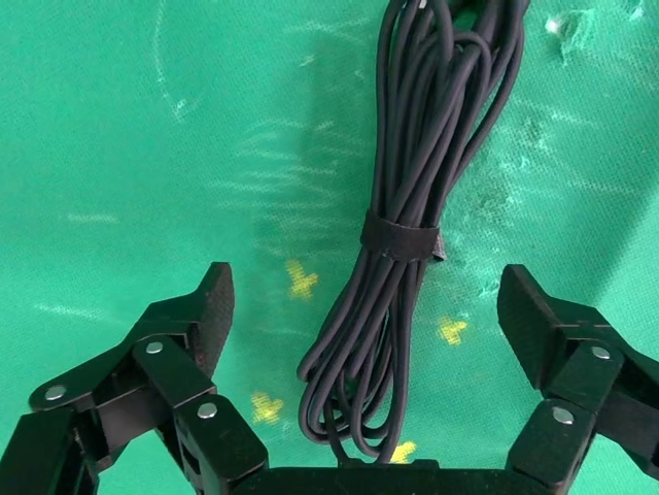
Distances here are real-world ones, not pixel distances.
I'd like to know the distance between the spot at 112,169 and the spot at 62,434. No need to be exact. approx. 111 mm
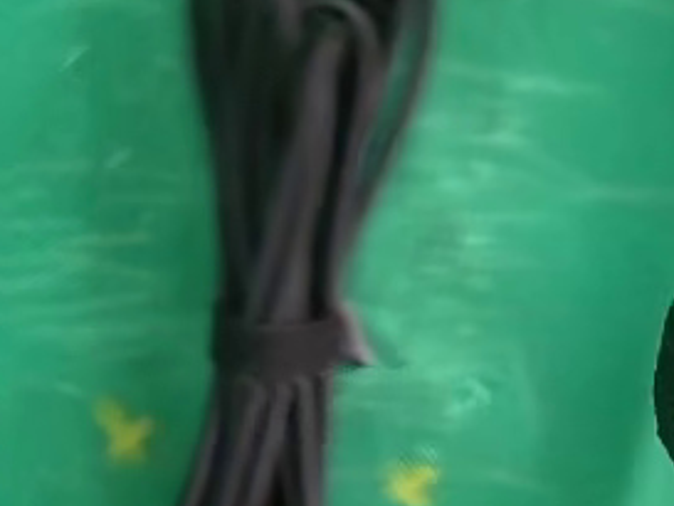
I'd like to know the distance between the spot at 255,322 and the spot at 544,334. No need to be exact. approx. 63 mm
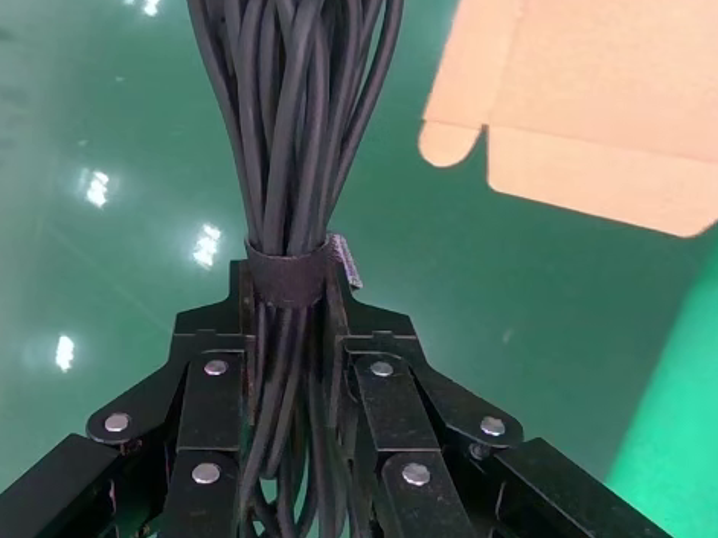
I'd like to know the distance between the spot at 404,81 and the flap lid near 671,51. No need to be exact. approx. 206 mm
